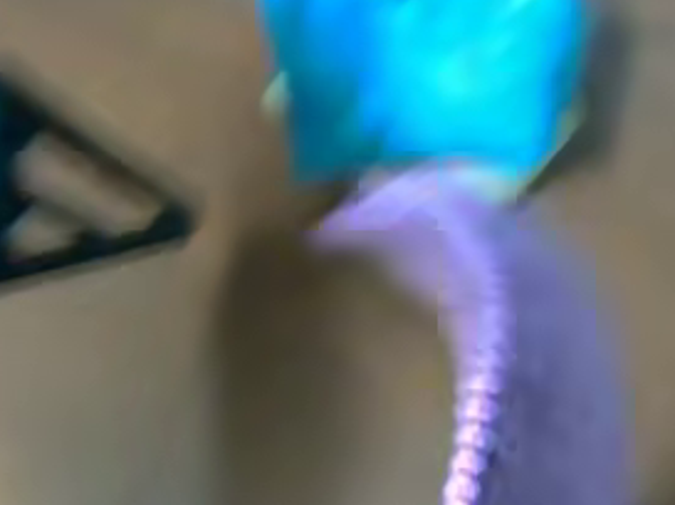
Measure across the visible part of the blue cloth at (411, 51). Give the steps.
Physical span ≈ 16.1 cm
Opposite edges: (275, 51), (582, 51)
Span in the image = 582 - 275 = 307 px
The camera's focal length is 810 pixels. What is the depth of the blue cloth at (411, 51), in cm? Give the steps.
Depth = focal length · physical span / span in the image = 810 · 16.1 / 307 = 42.5 cm
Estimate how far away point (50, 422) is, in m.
0.45
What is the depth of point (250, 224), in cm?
47.5
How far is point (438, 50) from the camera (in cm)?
41.0
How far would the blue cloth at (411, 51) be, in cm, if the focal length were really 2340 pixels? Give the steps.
Depth = focal length · physical span / span in the image = 2340 · 16.1 / 307 = 122.7 cm
